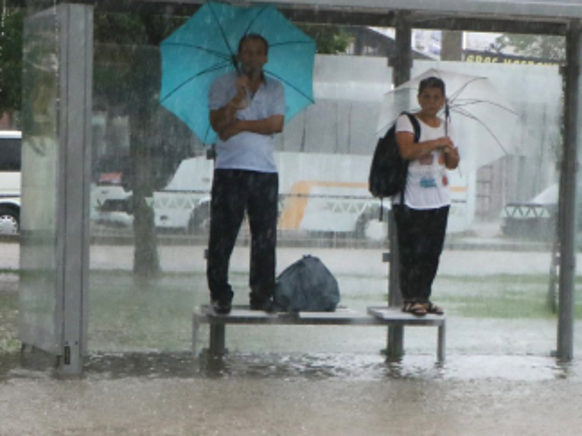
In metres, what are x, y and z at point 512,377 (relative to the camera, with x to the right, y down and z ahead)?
(1.49, 1.07, 11.43)

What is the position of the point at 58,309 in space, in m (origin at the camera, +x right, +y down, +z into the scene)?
(-1.49, 0.59, 11.15)

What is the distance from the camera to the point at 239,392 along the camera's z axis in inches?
409

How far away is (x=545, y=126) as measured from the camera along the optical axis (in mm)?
12638

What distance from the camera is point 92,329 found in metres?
12.1

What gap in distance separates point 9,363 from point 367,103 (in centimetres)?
320

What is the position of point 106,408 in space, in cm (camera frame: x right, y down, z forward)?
(-102, 106, 960)

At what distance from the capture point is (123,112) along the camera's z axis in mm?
12079

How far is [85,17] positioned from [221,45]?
1.45 metres

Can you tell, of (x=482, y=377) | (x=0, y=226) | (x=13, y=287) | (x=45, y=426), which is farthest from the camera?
(x=0, y=226)

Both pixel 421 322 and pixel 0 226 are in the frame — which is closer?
pixel 421 322

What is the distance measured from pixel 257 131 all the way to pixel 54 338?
1935 mm

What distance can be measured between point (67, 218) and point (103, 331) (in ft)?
4.23

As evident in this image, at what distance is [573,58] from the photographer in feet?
41.0

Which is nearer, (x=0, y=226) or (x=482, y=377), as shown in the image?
(x=482, y=377)

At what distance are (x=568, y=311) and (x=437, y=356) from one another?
40.7 inches

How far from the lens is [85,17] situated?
1096 centimetres

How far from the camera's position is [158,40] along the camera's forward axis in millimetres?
13891

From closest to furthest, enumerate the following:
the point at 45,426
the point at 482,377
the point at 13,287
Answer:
the point at 45,426 < the point at 482,377 < the point at 13,287

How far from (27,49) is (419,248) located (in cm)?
303

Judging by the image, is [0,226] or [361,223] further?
[0,226]

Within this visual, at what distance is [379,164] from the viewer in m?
12.0

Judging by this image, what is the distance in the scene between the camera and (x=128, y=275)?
12059 millimetres
